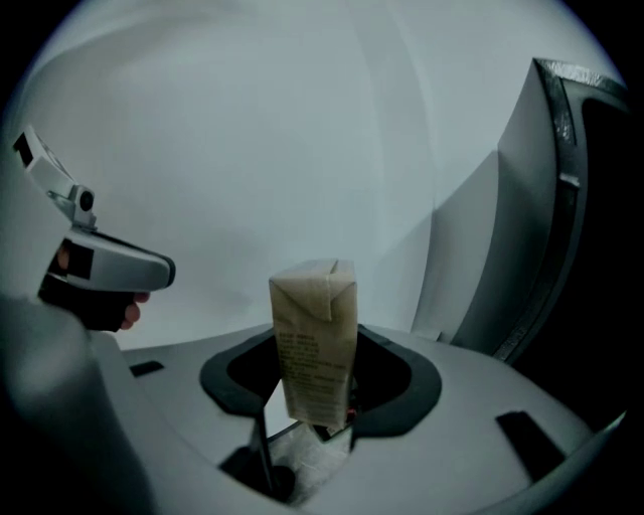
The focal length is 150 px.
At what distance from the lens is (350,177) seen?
0.355 m

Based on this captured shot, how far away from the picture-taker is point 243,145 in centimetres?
20.1

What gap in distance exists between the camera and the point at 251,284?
26.5 centimetres

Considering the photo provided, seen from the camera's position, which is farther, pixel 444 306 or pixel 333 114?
pixel 444 306

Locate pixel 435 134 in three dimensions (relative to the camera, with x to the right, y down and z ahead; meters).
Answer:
(0.314, -0.327, 0.298)

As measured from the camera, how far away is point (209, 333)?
223mm

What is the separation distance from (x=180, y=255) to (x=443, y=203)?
24.34 inches

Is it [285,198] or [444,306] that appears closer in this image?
[285,198]

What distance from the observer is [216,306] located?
22.9 cm

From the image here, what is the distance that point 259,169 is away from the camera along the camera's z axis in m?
0.228

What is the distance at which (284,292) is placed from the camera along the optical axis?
68 millimetres

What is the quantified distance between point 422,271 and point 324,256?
31.3cm

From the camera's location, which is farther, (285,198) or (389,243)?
(389,243)

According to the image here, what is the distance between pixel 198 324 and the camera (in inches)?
8.22

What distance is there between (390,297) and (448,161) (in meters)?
0.485

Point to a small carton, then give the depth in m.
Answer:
(315, 333), 0.067 m

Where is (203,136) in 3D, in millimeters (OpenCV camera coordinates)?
(-176, -174, 159)

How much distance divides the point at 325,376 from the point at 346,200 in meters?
0.357
